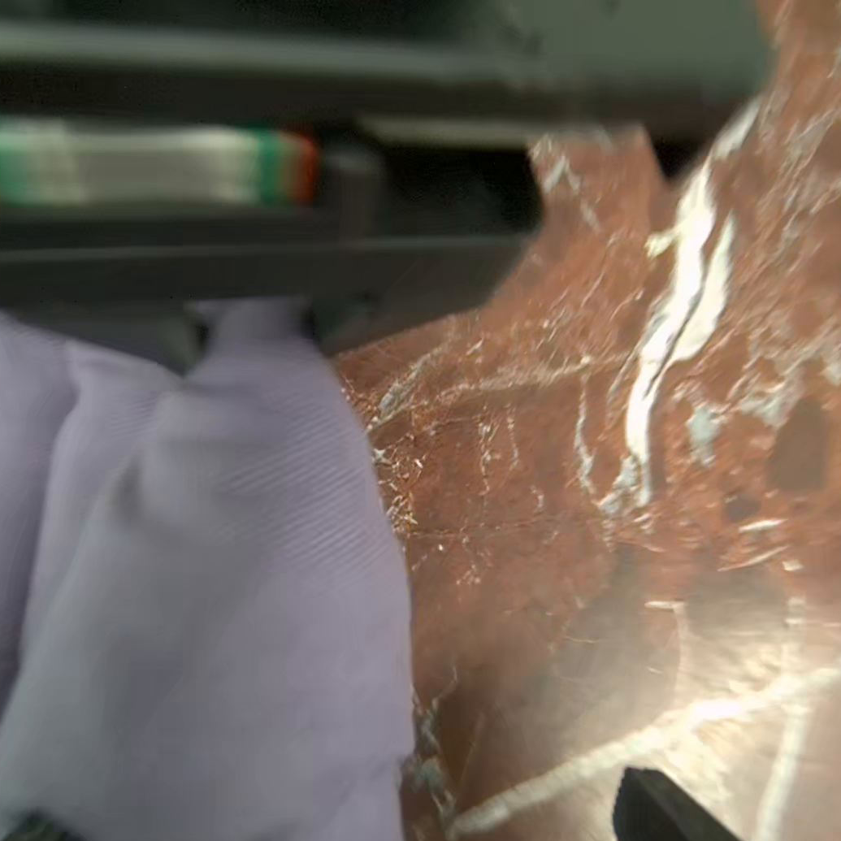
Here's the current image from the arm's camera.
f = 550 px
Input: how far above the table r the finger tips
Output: 5.4 centimeters.
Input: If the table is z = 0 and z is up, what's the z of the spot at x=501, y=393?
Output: 0.0 centimeters.
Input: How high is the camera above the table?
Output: 15.8 centimeters.
